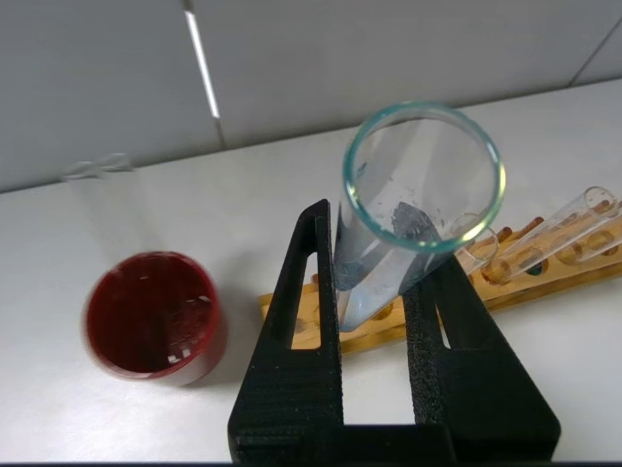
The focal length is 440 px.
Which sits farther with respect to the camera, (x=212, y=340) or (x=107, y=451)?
(x=107, y=451)

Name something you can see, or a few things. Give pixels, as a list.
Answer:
- tube (365, 280)

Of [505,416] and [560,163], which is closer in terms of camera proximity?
[505,416]

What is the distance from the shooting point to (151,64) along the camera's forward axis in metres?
0.328

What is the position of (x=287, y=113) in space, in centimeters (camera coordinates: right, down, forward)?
(-2.2, -11.4, 41.4)

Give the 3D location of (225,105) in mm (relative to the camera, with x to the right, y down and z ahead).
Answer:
(-75, -113, 385)

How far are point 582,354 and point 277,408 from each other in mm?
379

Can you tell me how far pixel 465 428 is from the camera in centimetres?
6.7

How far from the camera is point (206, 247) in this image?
394 millimetres

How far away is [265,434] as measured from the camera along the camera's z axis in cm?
7.0

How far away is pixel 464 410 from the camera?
7.0 cm

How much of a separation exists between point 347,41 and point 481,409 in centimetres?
33.7

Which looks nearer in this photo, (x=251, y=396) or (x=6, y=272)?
(x=251, y=396)

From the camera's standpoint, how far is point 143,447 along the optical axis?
328 mm

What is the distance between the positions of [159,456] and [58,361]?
11.3 cm

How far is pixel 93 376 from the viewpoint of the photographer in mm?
348

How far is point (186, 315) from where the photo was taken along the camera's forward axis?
35.0 cm

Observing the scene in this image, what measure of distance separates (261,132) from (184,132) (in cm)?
7.3
